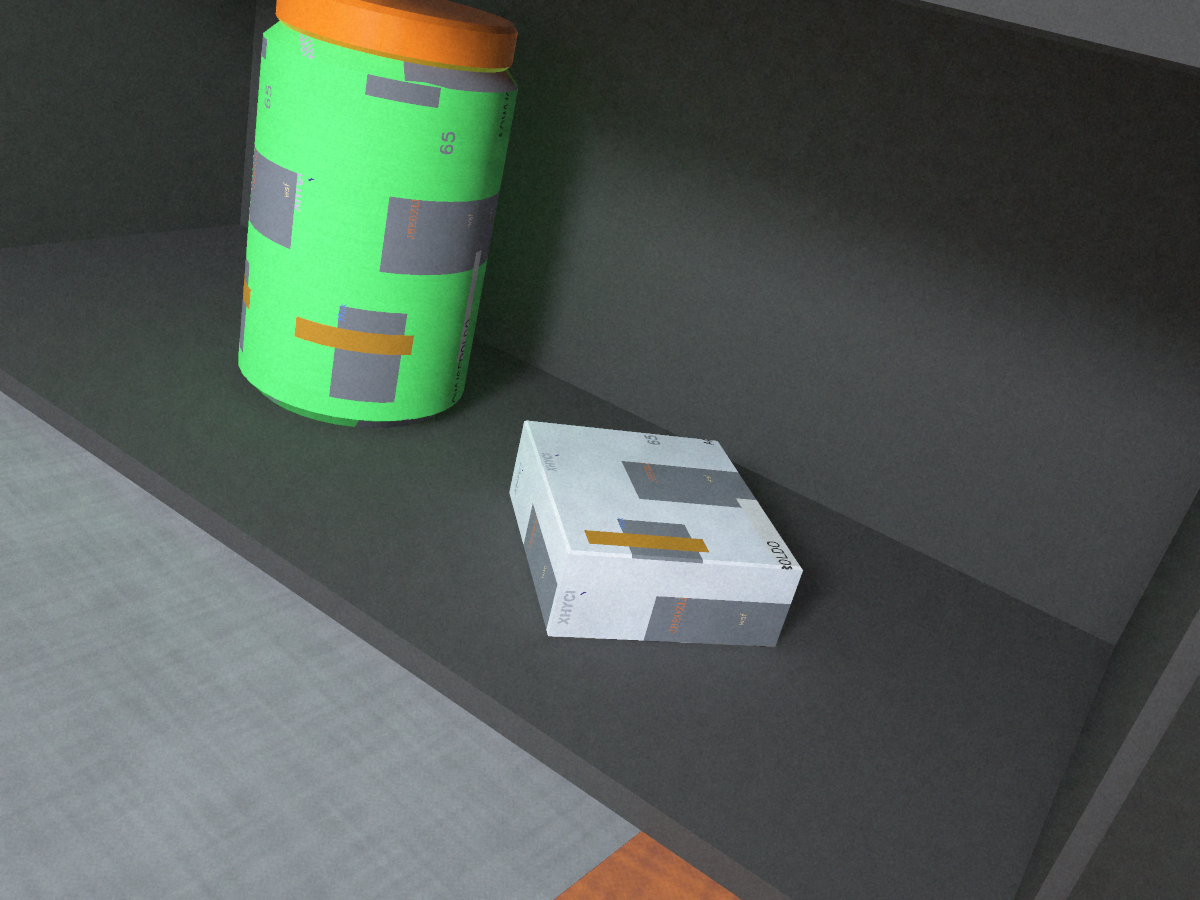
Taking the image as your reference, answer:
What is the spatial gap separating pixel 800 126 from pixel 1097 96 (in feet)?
0.326

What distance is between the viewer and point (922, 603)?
36.6 centimetres

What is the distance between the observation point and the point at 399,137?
338mm

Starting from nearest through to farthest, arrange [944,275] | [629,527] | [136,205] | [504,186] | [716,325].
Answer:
[629,527] → [944,275] → [716,325] → [504,186] → [136,205]

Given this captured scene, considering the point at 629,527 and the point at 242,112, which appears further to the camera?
the point at 242,112

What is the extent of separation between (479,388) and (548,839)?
0.234 meters

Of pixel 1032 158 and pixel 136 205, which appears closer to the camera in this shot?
pixel 1032 158

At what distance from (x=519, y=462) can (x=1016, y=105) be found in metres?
0.201

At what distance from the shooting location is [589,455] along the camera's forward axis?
343 millimetres

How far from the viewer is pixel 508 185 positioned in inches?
18.24

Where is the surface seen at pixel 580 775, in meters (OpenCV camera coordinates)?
(-0.005, 0.081, 0.262)

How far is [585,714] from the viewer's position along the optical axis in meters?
0.275

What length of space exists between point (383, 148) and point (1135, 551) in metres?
0.285

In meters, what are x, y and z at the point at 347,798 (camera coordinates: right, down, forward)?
(-0.059, 0.081, 0.244)

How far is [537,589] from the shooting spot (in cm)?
31.7

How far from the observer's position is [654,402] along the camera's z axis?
0.450 meters

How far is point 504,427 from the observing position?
1.368 feet
